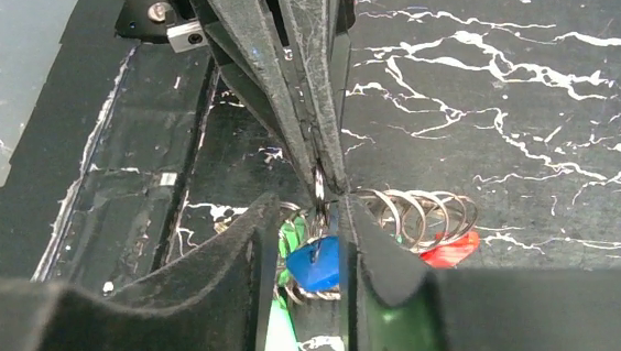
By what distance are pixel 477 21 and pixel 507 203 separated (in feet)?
0.498

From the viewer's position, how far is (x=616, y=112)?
31.7 cm

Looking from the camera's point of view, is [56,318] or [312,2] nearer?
[56,318]

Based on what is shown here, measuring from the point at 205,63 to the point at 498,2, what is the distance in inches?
9.26

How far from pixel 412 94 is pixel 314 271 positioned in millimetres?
202

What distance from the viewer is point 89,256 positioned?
301 mm

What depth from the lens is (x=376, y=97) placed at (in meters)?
0.335

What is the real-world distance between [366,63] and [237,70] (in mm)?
180

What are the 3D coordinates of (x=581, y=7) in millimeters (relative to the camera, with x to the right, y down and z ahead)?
(215, -133, 359)

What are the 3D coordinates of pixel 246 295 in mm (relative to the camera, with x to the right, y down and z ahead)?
(-13, 24, 98)

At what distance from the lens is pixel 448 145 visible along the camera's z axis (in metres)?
0.314

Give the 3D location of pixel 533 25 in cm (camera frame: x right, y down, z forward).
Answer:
(17.3, -11.6, 35.4)

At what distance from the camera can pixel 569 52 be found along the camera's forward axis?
341 mm

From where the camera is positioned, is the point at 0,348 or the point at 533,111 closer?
the point at 0,348

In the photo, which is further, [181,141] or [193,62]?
[193,62]

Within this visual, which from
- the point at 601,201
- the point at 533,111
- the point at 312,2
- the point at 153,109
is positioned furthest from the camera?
the point at 153,109

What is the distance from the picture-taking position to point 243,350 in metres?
0.097

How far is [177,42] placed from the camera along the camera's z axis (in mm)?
193

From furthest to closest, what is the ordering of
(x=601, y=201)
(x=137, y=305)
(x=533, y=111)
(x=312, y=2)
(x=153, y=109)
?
(x=153, y=109) > (x=533, y=111) > (x=601, y=201) > (x=312, y=2) > (x=137, y=305)

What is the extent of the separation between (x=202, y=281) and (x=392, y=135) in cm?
25.5

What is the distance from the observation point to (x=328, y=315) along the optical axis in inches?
10.76

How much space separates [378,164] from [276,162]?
67 millimetres

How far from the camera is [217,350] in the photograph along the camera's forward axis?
0.074 meters
